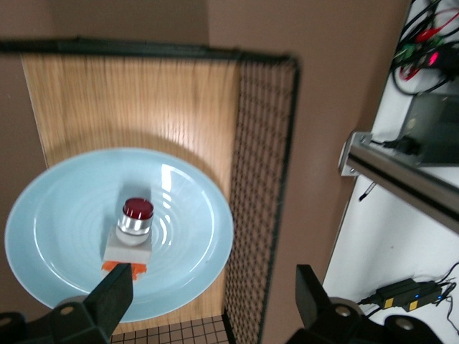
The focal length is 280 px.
For the fingers to point straight at the plate at 58,237, how much horizontal and vertical travel is needed?
Answer:
Left: 14.3 centimeters, up: 0.0 centimeters
Depth reading at the plate at 58,237?
Answer:
24.3 centimeters
